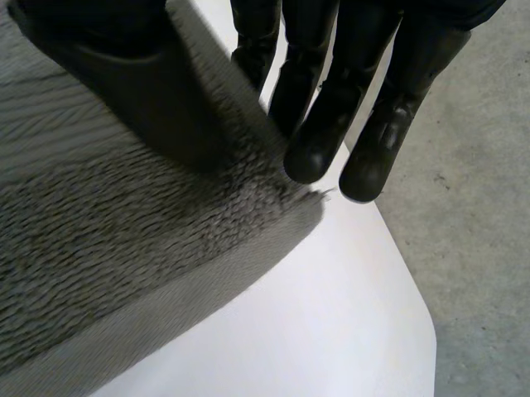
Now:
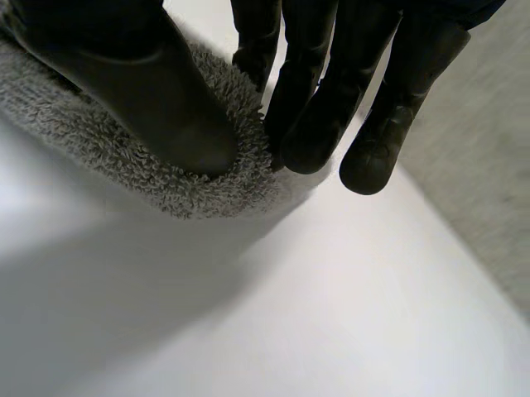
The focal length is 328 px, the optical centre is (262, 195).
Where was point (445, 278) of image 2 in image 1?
[343, 257]
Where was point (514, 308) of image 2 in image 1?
[419, 292]
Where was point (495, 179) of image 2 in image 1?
[431, 154]
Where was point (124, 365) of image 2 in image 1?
out of view
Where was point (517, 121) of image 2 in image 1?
[467, 91]
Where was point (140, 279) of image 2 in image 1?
out of view
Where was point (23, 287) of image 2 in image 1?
out of view
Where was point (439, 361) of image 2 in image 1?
[289, 364]
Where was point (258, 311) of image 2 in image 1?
out of view
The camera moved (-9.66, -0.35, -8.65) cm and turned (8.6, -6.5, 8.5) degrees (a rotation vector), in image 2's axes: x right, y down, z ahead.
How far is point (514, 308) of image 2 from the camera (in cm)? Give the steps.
Match in image 1: (419, 292)
Lens distortion: small
With the camera's turn undone = (419, 292) rotated by (-8.6, 6.5, -8.5) degrees = (497, 326)
Parallax in y = 326 - 308 = 18 px
Pixels from centre = 326 - 195 = 131 px
Depth = (focal length * move down - pixels from centre * move ahead) / parallax = (328 * (-0.35) - 131 * (-8.65)) / 18 = (-114.8 - (-1133.15)) / 18 = 1018.35 / 18 = 56.6 cm
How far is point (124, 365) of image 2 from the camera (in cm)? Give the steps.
Match in image 1: out of view, so can't triangulate
Depth by eye ≈ 13.3 cm
